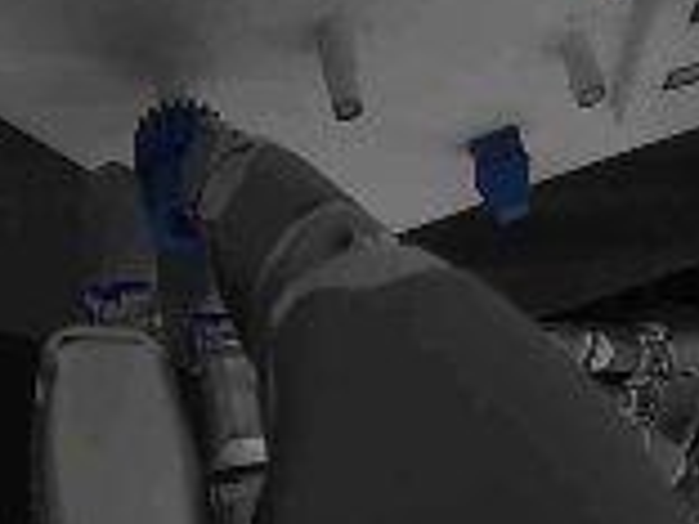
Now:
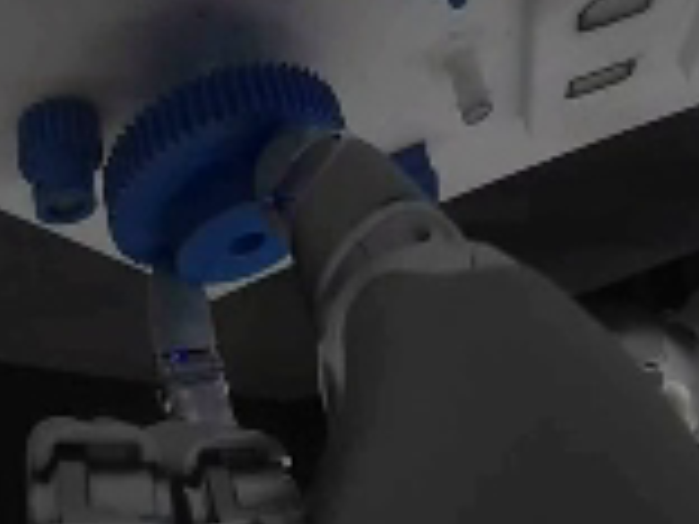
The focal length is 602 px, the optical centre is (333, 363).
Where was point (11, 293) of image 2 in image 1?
[73, 266]
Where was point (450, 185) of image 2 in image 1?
[540, 170]
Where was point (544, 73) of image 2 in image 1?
[649, 62]
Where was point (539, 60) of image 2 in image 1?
[648, 49]
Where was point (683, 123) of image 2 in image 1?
out of view
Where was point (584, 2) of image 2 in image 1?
out of view
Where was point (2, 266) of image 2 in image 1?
[70, 235]
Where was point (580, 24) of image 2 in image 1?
[693, 16]
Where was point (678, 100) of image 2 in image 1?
out of view
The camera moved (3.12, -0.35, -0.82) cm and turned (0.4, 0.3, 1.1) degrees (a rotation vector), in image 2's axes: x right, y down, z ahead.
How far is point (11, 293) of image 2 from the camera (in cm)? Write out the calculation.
Match in image 1: (73, 266)
Lens distortion: too large to triangulate
Depth by eye: about 23.2 cm
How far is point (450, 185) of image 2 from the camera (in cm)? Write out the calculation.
Match in image 1: (540, 170)
Lens distortion: too large to triangulate
Depth by eye: about 26.3 cm
